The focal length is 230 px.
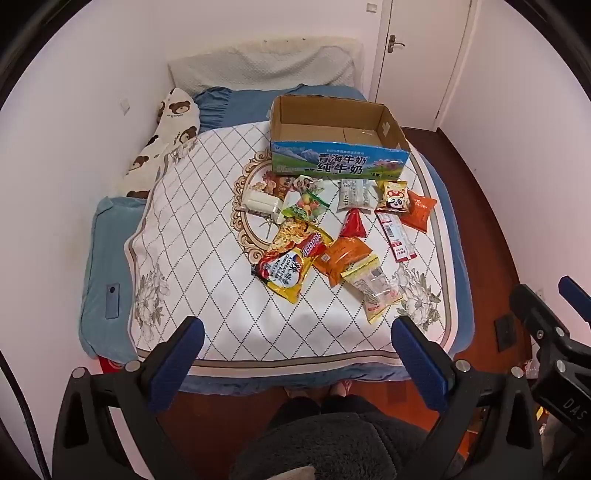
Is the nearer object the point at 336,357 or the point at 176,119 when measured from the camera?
the point at 336,357

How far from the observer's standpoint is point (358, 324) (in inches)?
12.04

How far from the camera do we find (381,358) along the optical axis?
333 millimetres

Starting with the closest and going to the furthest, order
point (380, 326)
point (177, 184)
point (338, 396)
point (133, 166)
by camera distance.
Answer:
point (380, 326) → point (177, 184) → point (338, 396) → point (133, 166)

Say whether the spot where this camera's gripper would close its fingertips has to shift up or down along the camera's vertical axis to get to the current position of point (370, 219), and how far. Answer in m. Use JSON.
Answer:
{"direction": "up", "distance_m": 0.085}

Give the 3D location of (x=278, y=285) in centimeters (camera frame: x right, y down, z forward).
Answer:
(-2.9, 5.5, 33.6)

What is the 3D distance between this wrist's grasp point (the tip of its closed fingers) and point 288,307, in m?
0.199

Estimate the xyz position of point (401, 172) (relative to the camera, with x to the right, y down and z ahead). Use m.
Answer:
(0.193, -0.143, 0.376)

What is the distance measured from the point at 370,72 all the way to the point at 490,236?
65.13 inches

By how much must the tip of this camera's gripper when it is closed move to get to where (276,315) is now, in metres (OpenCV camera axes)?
(-0.030, 0.062, 0.191)

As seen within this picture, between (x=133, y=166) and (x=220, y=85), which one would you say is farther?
(x=220, y=85)

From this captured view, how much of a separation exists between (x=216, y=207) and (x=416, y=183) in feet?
1.306

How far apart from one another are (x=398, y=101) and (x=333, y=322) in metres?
2.207

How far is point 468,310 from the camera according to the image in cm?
32.0

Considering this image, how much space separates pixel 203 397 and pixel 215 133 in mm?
974

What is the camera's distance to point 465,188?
1.532 metres

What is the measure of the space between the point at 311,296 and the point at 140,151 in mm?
1383

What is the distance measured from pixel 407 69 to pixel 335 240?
202.7 centimetres

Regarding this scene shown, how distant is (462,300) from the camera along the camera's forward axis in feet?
1.062

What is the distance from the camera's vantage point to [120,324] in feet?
1.765

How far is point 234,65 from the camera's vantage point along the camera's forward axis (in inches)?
49.21

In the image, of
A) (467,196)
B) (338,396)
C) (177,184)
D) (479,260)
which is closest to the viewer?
(177,184)

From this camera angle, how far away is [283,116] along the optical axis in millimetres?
472

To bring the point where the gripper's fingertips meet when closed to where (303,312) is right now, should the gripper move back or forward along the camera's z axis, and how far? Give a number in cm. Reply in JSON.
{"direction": "forward", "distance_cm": 18.6}

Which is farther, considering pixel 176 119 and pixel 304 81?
pixel 304 81

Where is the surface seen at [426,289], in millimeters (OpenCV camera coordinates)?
(209, 65, 323)

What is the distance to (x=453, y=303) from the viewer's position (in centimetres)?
31.8
